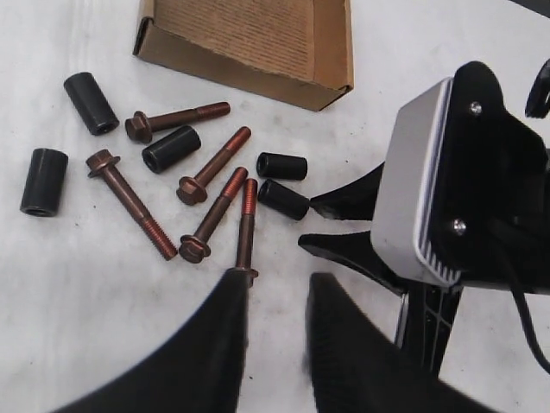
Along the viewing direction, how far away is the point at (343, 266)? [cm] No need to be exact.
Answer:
Estimated at 31 centimetres.
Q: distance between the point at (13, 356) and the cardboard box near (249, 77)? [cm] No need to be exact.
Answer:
Looks like 21 centimetres.
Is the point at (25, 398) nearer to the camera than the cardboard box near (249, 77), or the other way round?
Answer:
The point at (25, 398) is the nearer one.
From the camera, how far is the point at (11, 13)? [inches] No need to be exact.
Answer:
It's about 10 inches away.
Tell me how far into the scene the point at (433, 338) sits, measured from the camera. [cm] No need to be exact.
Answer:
Looks like 20 centimetres.
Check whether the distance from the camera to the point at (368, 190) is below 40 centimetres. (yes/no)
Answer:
Yes.
